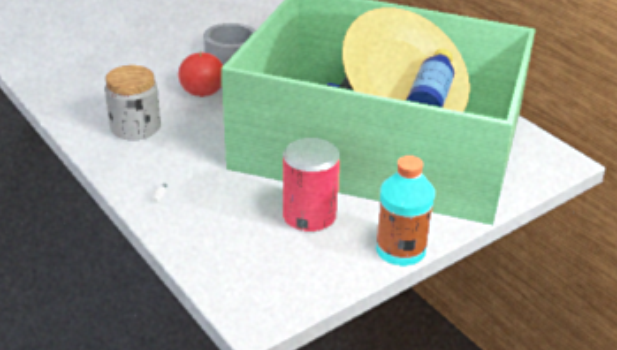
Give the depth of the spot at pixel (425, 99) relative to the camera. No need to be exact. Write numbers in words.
One thousand one hundred thirty millimetres
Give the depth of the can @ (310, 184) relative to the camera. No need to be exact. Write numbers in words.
One thousand seventy-five millimetres
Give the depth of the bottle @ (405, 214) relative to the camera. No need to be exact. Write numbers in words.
One thousand twenty-three millimetres
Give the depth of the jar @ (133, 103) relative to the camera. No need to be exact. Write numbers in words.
One thousand two hundred fifty-five millimetres
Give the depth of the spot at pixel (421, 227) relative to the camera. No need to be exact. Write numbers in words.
One thousand forty-one millimetres
